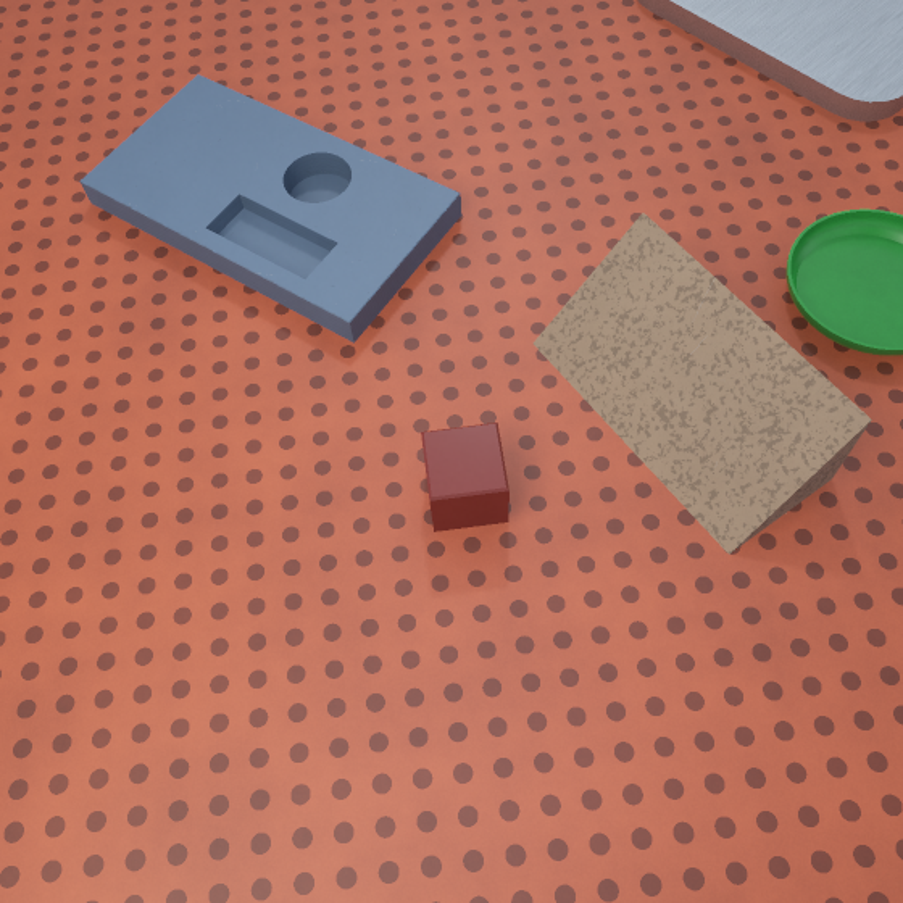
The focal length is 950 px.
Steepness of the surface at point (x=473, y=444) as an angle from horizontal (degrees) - 0 degrees
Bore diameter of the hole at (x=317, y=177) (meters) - 0.037 m
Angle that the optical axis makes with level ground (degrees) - 61 degrees
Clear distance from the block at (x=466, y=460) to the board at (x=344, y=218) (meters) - 0.081 m
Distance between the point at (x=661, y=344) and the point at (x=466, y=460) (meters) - 0.109 m
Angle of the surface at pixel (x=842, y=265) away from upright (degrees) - 90 degrees
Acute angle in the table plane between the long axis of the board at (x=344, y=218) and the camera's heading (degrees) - 52 degrees
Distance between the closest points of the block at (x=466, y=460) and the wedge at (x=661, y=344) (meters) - 0.053 m
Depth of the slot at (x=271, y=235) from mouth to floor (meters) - 0.011 m
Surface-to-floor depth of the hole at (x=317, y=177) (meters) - 0.016 m
